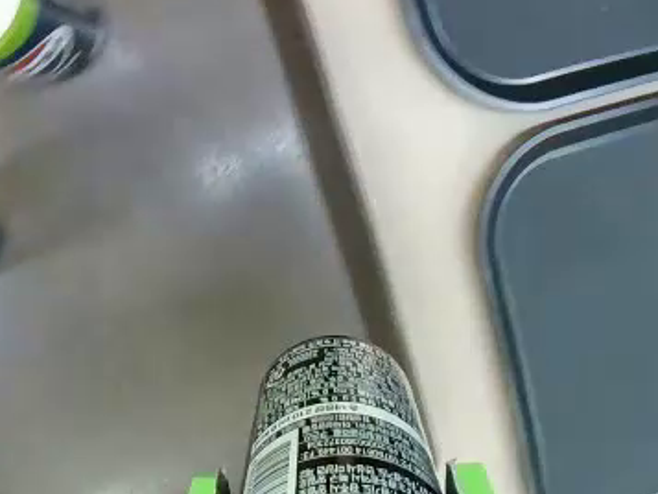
depth from camera for the can at column 329, row 443
I need it in cm.
Answer: Approximately 14.0 cm
Estimate the true distance between the can at column 329, row 443 and the point at column 367, row 72. I need it in cm.
Answer: Approximately 22.4 cm
Tell me how far it is between the point at column 65, row 411 and the point at column 85, row 198. I need it in cm.
Answer: Approximately 12.1 cm
